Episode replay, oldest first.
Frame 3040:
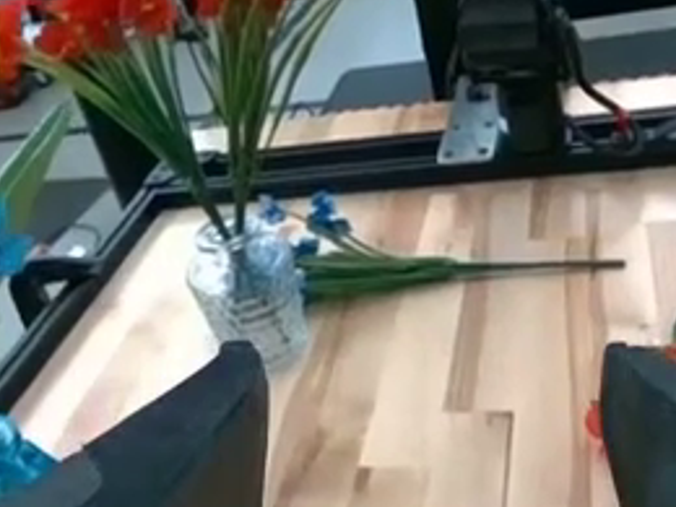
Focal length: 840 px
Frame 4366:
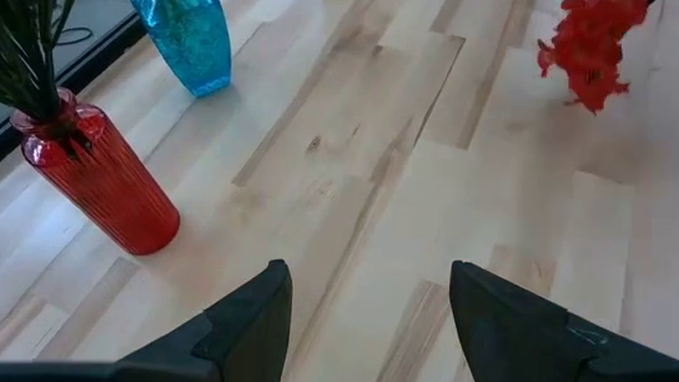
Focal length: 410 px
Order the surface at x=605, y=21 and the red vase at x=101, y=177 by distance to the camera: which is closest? red vase at x=101, y=177
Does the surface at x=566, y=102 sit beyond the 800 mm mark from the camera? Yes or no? No.
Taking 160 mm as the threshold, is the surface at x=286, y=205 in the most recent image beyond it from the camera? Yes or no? Yes.
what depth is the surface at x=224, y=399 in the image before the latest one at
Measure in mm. 88
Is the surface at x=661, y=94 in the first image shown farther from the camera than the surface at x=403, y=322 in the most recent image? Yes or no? Yes.
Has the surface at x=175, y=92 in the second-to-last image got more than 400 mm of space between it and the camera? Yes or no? Yes.
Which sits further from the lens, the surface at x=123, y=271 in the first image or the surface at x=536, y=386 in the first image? surface at x=123, y=271 in the first image
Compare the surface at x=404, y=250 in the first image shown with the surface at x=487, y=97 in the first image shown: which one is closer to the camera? surface at x=404, y=250 in the first image shown
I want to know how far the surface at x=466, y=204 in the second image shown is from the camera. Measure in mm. 321
